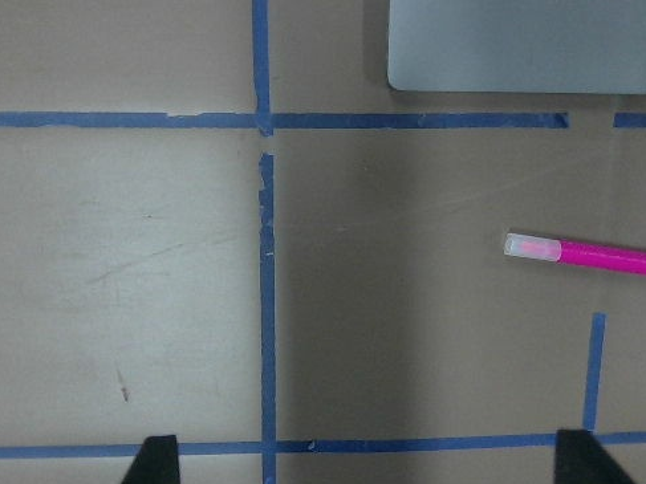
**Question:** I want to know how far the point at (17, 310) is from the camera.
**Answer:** 42.4 centimetres

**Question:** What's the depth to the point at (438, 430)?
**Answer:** 46.5 centimetres

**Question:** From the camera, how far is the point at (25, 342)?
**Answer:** 42.9 centimetres

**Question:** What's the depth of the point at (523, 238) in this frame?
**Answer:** 42.7 centimetres

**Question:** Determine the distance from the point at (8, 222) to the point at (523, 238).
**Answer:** 34.9 centimetres

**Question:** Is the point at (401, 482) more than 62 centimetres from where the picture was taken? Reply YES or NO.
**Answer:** NO

